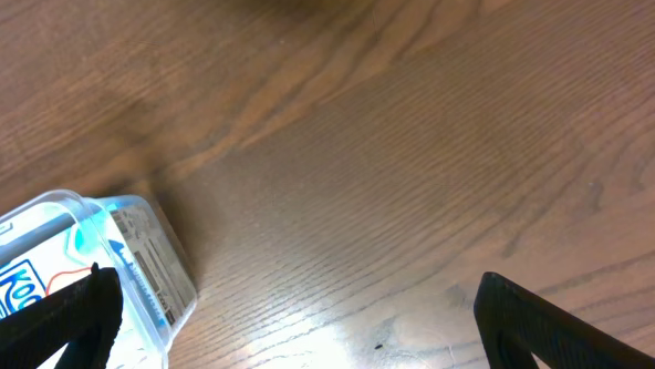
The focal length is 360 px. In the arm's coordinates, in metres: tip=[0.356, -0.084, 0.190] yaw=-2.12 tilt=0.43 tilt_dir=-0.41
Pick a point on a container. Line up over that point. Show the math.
Container: at (33, 252)
Where the gripper would land: (314, 211)
Error right in the image ≈ -0.217 m
Error up in the image ≈ -0.032 m
Image right, in the arm's axes = (cos(yaw), sin(yaw)) = (cos(-2.12), sin(-2.12)) = (-0.522, -0.853)
Image up, in the arm's axes = (-sin(yaw), cos(yaw)) = (0.853, -0.522)
Move = error right × image right + error up × image up = -0.217 × (-0.522, -0.853) + (-0.032) × (0.853, -0.522) = (0.086, 0.202) m
Goal = tip + move = (0.356, -0.084) + (0.086, 0.202) = (0.442, 0.118) m
Length of the move = √(0.086² + 0.202²) = 0.220 m
Lined up before the move (within 0.02 m)? 0.220 ≥ 0.02, so no
